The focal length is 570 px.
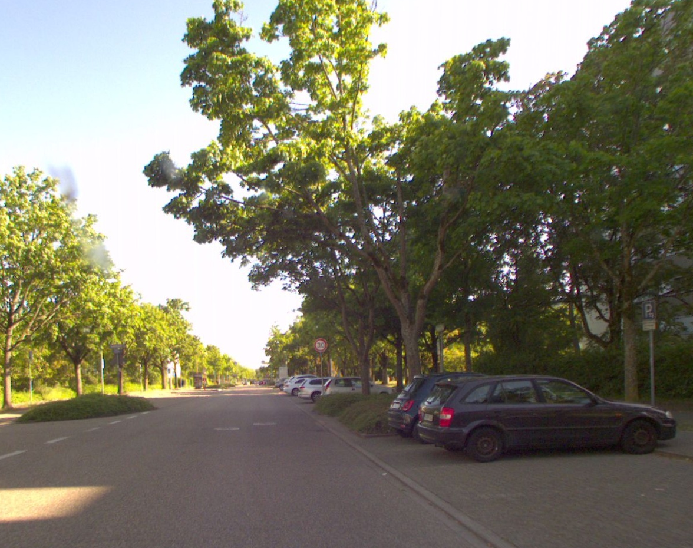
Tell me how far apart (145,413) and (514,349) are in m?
19.5

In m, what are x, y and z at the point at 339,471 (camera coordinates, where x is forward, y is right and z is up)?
(9.00, -0.13, -3.15)

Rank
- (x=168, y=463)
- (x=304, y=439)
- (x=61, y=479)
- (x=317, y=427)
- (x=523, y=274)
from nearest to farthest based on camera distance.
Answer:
(x=61, y=479) → (x=168, y=463) → (x=304, y=439) → (x=317, y=427) → (x=523, y=274)

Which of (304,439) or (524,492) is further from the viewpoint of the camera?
(304,439)

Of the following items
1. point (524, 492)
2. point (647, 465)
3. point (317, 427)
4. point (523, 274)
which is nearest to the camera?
point (524, 492)

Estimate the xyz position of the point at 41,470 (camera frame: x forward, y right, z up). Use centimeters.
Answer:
(873, -520, -325)

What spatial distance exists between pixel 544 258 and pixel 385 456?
1724cm

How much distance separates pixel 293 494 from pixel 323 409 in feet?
50.8

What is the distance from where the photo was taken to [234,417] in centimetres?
2172

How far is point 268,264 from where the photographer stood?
887 inches

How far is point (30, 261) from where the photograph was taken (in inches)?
939

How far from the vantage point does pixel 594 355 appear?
76.5ft

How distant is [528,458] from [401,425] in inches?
128

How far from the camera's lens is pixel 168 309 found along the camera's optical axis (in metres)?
58.1

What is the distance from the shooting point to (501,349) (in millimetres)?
33143

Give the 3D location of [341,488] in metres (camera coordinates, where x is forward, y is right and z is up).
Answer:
(7.64, -0.08, -2.92)

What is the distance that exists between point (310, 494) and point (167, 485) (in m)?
2.13

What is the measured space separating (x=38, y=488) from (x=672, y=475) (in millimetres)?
8750

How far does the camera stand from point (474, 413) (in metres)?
9.67

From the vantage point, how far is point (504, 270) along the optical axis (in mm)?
33296

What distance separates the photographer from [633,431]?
10008 mm

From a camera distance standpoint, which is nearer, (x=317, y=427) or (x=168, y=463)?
(x=168, y=463)

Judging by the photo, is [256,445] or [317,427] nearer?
[256,445]
